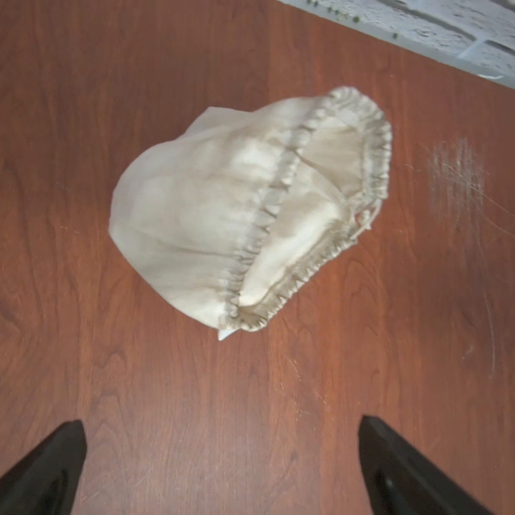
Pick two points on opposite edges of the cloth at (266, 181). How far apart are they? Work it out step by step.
Actual size ≈ 13.8 cm
Opposite edges: (152, 286), (363, 95)
Apparent size = √((363 − 152)² + (286 − 95)²) = 285 px
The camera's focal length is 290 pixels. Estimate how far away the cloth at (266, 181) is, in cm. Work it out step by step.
Distance from the camera = focal length × actual size ÷ apparent size = 290 × 13.8 ÷ 285 = 14.0 cm
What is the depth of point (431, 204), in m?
0.40
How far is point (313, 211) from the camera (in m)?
0.19
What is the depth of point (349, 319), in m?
0.34
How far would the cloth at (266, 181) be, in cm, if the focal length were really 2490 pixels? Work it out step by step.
Distance from the camera = focal length × actual size ÷ apparent size = 2490 × 13.8 ÷ 285 = 120.6 cm
